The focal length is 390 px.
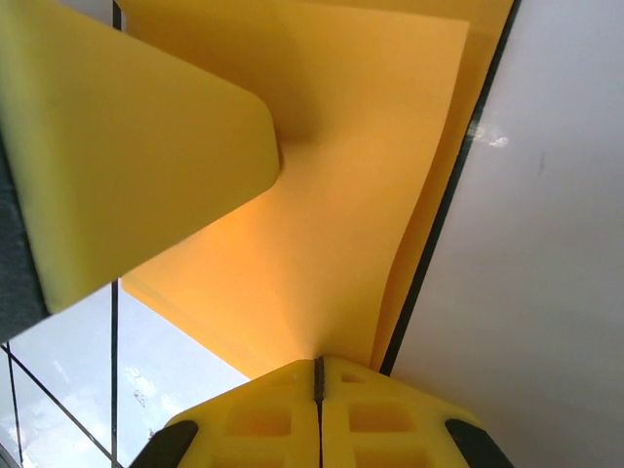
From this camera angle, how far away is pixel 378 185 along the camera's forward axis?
0.252 feet

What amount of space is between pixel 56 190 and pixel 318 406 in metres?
0.052

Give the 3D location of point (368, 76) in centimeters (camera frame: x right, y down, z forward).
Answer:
(1.1, -3.0, 7.2)

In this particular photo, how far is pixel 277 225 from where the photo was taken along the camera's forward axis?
9.3 centimetres

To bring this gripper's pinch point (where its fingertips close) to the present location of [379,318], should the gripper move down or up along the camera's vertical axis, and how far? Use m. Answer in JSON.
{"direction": "up", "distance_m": 0.017}

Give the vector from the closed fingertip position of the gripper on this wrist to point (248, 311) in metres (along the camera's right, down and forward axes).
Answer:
(-0.019, -0.014, 0.012)

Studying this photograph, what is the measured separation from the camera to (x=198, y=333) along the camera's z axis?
119mm

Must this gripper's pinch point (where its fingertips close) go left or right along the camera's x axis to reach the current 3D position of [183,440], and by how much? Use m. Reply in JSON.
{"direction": "left", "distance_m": 0.022}

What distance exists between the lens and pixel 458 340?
7.6 cm

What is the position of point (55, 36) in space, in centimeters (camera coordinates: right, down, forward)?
(-2.7, -2.1, 4.0)

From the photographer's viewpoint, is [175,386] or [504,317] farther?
[175,386]

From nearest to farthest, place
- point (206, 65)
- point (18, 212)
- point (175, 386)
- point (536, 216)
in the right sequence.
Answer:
point (18, 212) → point (536, 216) → point (206, 65) → point (175, 386)

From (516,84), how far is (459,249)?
0.095 ft

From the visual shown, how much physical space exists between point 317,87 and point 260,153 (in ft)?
0.077

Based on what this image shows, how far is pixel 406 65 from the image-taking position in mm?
69

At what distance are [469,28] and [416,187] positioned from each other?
2.7 cm

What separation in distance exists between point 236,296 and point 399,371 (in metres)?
0.047

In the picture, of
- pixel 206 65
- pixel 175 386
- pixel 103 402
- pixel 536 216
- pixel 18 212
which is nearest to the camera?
pixel 18 212

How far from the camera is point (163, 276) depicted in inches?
4.81

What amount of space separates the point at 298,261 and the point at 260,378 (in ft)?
0.091

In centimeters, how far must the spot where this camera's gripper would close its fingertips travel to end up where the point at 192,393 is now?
5.8

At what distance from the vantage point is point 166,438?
59 millimetres

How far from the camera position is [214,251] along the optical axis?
106 mm

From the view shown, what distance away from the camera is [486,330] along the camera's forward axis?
7.2cm

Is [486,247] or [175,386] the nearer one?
[486,247]

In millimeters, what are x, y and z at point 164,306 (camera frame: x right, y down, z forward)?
(-48, 22, 126)

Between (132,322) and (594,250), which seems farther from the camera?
(132,322)
